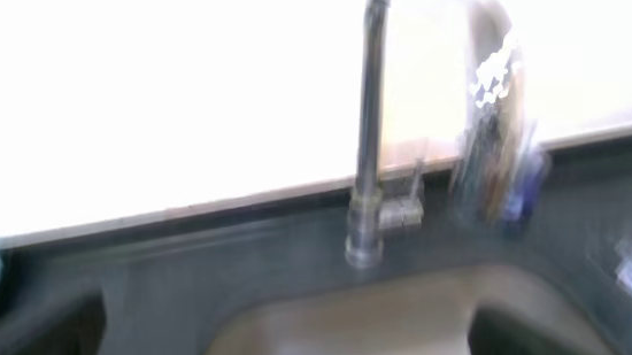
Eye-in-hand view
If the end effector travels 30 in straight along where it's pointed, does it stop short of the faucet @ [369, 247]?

no

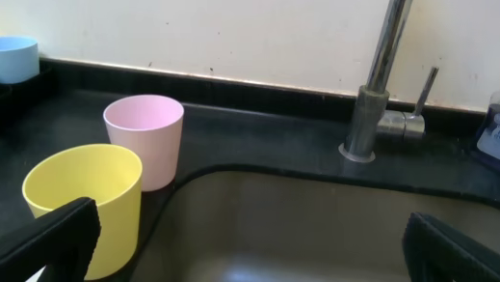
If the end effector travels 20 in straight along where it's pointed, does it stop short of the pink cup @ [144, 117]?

no

